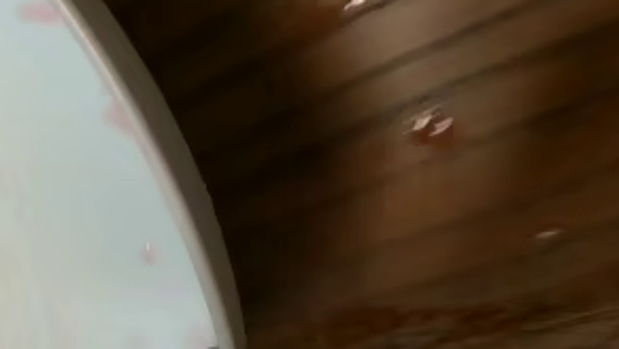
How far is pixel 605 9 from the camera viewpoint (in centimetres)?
11.3

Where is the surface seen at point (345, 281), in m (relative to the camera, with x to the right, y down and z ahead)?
(0.006, 0.020, 0.135)

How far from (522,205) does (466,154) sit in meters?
0.013

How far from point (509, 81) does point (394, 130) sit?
0.021 m

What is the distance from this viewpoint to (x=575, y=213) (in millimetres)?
122

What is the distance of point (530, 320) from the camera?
129mm

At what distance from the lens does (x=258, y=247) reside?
13.6 centimetres

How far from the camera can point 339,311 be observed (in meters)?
0.136

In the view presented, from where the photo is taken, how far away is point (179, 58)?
13.0 centimetres

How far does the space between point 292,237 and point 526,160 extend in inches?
1.76

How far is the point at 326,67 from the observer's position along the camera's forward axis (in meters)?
0.125

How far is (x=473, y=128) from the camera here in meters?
0.122

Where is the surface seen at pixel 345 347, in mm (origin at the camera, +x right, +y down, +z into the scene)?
(7, 34, 138)

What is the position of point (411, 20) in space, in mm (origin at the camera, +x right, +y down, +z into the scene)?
(17, -27, 120)

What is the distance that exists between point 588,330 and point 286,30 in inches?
2.96

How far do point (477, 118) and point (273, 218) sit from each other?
1.66 inches

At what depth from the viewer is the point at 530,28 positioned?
116 mm
